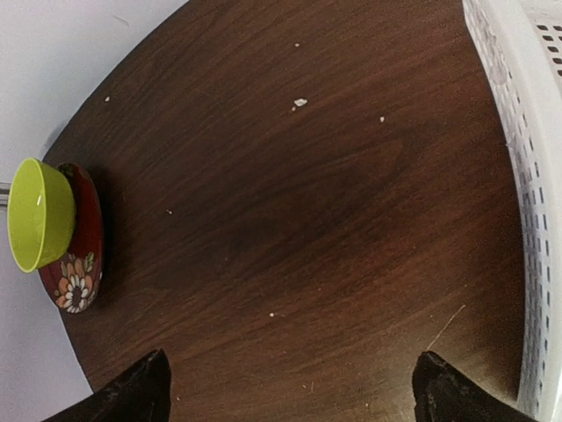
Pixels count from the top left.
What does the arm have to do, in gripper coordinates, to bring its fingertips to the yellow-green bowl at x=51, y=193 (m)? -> left by 0.213 m; up by 0.024 m; forward by 0.130 m
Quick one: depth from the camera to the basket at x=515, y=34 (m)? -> 0.056 m
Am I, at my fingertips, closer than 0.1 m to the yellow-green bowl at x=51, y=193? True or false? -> false
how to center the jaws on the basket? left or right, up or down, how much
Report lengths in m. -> right by 0.065 m; up by 0.112 m
